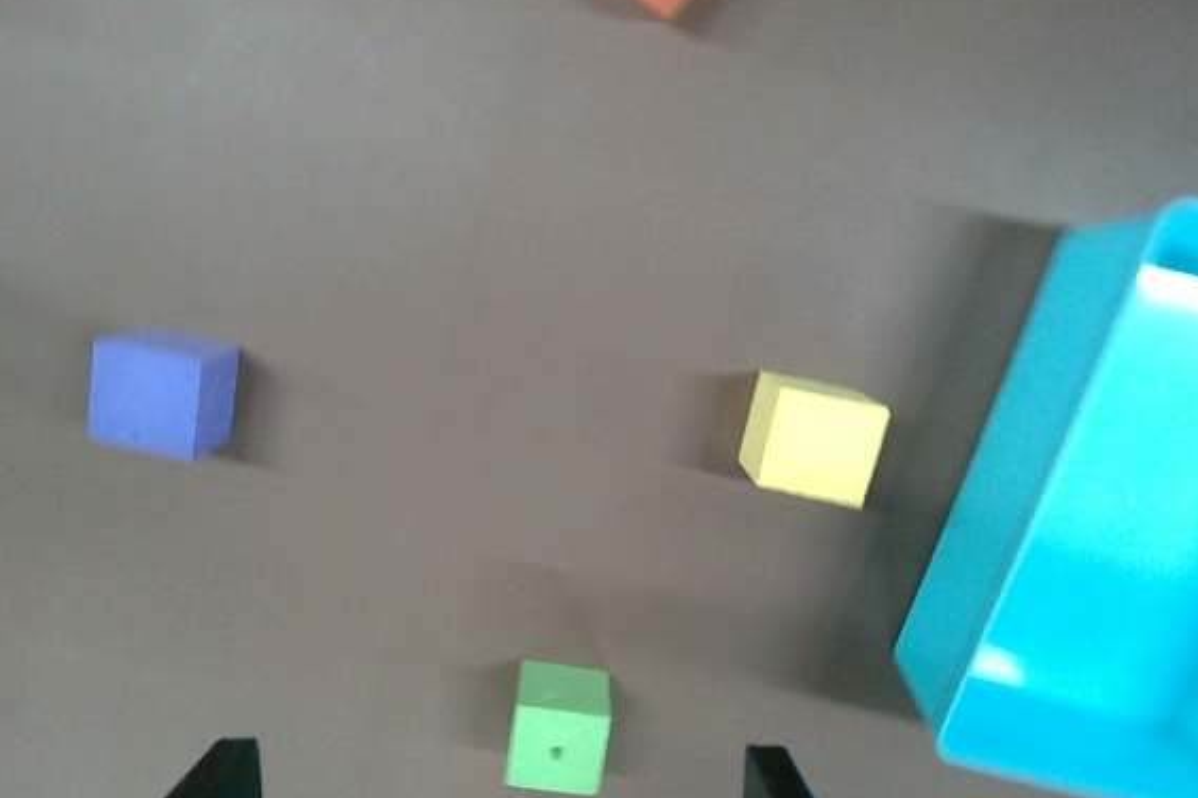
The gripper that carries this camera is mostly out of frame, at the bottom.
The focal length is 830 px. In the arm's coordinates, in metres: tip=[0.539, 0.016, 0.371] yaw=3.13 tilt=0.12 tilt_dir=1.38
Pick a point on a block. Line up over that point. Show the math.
Block: pixel (164, 385)
Where the gripper would land: (553, 418)
Gap right in the image ≈ -0.219 m
Gap up in the image ≈ 0.033 m
Image right, in the arm's axes = (cos(yaw), sin(yaw)) = (cos(3.13), sin(3.13)) = (-1.000, 0.012)
Image up, in the arm's axes = (-sin(yaw), cos(yaw)) = (-0.012, -1.000)
Move = gap right × image right + gap up × image up = -0.219 × (-1.000, 0.012) + 0.033 × (-0.012, -1.000) = (0.219, -0.036) m
Target = tip + move = (0.539, 0.016) + (0.219, -0.036) = (0.758, -0.020) m
Distance to move = √(0.219² + (-0.036)²) = 0.222 m
Lined up already (within 0.02 m)? 0.222 ≥ 0.02, so no
